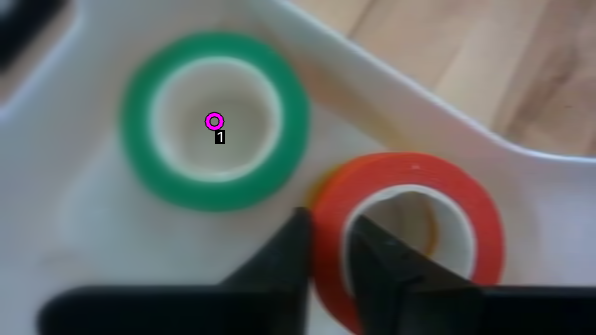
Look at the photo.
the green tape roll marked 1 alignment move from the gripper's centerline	left 51 mm, then up 28 mm
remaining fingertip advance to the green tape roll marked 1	47 mm
